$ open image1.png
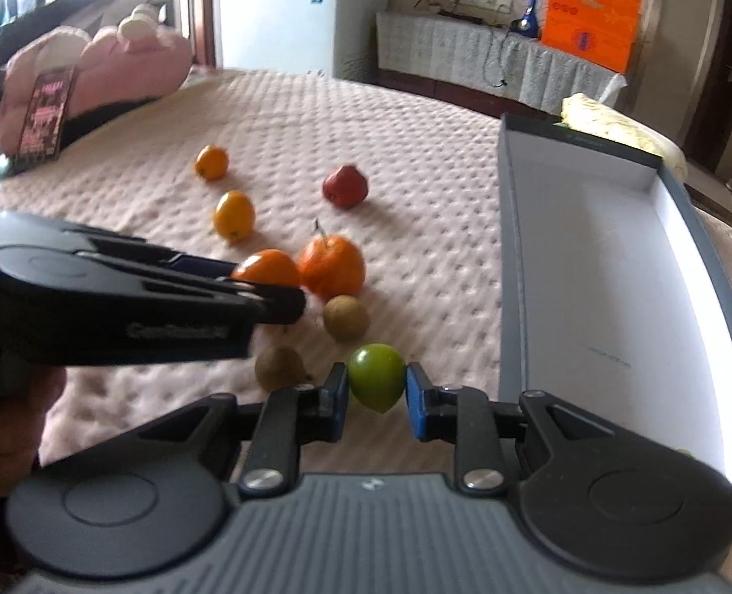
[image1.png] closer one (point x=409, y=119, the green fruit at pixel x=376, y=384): The green fruit at pixel x=376, y=384.
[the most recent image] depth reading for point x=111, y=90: 394 mm.
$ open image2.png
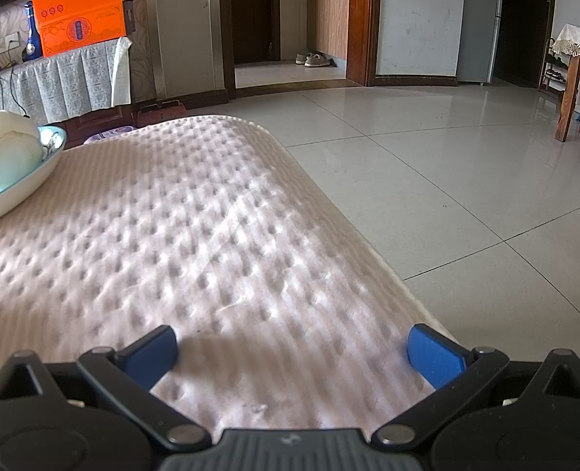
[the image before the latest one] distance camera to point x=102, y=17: 708 mm.
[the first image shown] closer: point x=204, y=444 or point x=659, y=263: Point x=204, y=444.
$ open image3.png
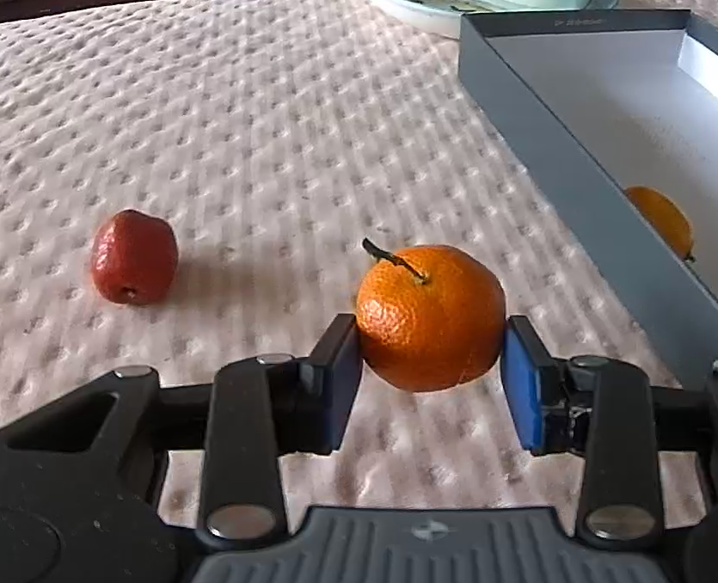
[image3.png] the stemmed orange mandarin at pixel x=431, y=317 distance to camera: 143 mm.
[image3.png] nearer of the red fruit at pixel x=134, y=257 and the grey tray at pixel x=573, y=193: The red fruit.
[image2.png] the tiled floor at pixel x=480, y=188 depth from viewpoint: 1191 mm.
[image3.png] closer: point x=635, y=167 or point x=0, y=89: Point x=635, y=167.
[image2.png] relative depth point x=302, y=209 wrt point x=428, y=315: 66 mm.
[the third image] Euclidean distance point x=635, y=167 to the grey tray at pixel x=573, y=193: 67 mm.
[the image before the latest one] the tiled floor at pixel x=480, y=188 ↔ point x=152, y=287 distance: 1291 mm.
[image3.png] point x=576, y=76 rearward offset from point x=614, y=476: 294 mm.
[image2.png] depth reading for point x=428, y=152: 1429 mm.
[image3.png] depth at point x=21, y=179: 293 mm.
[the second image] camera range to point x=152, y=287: 181 mm.
